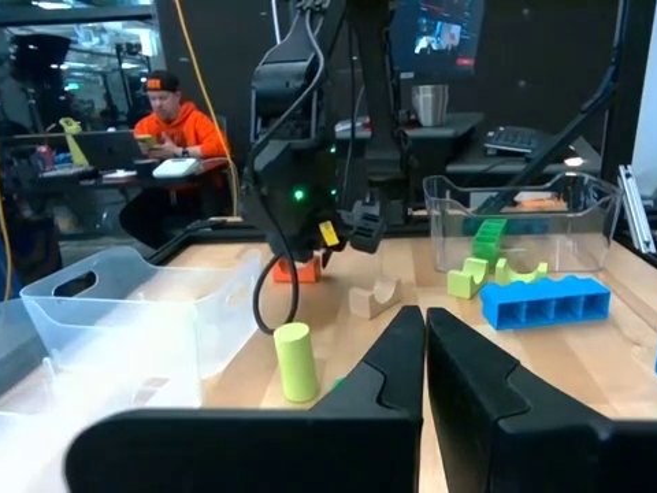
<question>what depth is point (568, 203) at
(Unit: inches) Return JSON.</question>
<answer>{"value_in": 27.7}</answer>
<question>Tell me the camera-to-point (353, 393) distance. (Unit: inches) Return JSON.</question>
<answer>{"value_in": 2.5}</answer>
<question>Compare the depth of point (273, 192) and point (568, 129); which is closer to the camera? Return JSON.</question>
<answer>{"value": "point (273, 192)"}</answer>
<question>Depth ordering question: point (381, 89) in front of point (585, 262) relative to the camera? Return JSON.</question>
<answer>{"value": false}</answer>
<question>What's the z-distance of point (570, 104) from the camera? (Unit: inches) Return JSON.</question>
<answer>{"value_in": 83.7}</answer>
